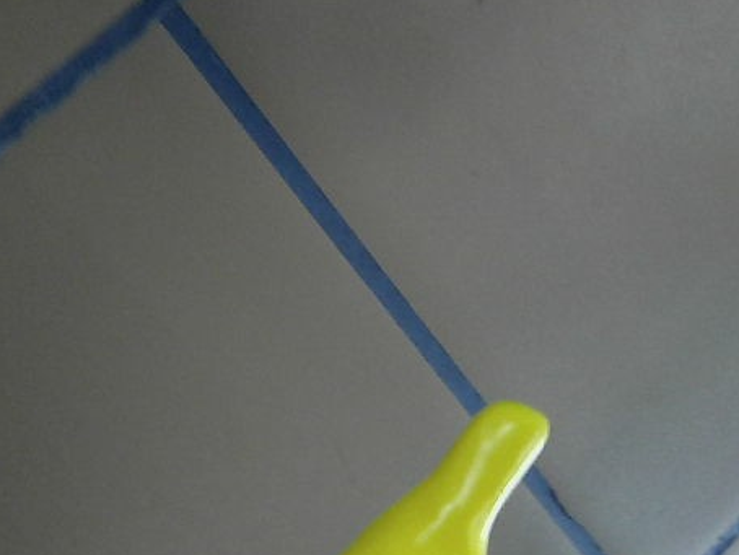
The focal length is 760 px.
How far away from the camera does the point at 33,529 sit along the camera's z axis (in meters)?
0.299

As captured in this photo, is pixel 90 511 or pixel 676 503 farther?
pixel 676 503

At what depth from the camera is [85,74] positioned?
0.907 feet

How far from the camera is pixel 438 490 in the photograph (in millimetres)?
175

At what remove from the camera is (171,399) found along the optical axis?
1.020 ft

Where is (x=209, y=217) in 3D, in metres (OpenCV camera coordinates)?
(-0.065, -0.024, 0.303)

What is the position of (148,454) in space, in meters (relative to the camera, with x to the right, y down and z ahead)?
(-0.092, 0.074, 0.311)

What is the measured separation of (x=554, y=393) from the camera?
38.2cm

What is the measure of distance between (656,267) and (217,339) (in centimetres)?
22.5

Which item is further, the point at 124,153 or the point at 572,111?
the point at 572,111

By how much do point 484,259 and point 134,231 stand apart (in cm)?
15.8

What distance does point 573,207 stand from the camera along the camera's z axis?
0.367 meters

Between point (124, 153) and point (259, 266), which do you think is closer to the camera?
point (124, 153)

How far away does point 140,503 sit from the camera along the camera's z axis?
1.029 feet

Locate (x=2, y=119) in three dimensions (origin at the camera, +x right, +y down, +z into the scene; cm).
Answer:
(-13.4, -5.8, 26.9)

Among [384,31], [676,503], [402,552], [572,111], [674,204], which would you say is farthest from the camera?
[676,503]

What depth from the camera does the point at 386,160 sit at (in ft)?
1.075

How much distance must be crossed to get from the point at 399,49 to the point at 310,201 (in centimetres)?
7.4

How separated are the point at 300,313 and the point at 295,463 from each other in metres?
0.069

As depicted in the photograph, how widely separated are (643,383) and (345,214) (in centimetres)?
18.9

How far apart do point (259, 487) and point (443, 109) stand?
0.606 feet

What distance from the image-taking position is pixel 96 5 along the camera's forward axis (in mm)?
274

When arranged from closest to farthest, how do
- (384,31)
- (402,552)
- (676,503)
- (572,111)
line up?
(402,552)
(384,31)
(572,111)
(676,503)
